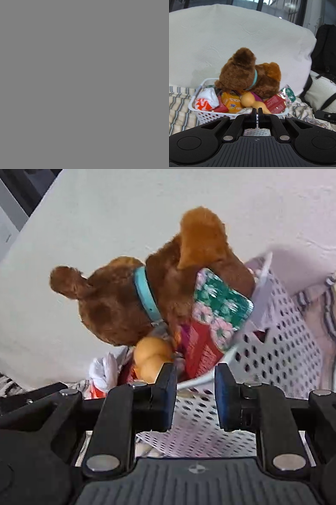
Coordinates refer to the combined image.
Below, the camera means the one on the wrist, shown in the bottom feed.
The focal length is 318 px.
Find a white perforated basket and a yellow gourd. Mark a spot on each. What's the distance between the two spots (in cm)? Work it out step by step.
White perforated basket: at (273, 342), depth ≈ 32.4 cm
Yellow gourd: at (151, 355), depth ≈ 32.0 cm
Gap in the image plane ≈ 12.8 cm
Depth gap = 32.4 - 32.0 = 0.4 cm
Total distance = sqrt(gap in the image plane^2 + depth gap^2) = sqrt(12.8^2 + 0.4^2) = 12.8 cm
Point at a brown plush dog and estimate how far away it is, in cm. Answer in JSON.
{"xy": [120, 307], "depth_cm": 34.1}
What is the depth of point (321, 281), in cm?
48.9
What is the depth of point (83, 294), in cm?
32.9
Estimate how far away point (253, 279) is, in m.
0.34
